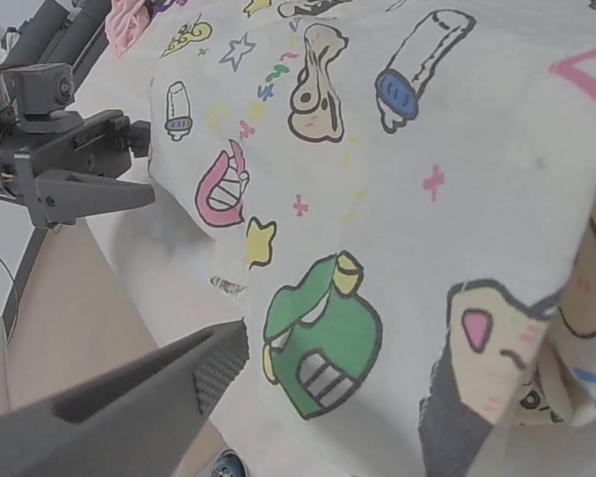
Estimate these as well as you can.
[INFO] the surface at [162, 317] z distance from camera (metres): 0.269
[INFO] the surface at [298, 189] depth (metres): 0.132
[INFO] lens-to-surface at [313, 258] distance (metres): 0.118
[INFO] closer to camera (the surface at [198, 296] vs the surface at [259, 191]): surface at [259, 191]
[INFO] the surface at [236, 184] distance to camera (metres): 0.174
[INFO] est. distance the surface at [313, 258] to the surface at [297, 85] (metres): 0.065
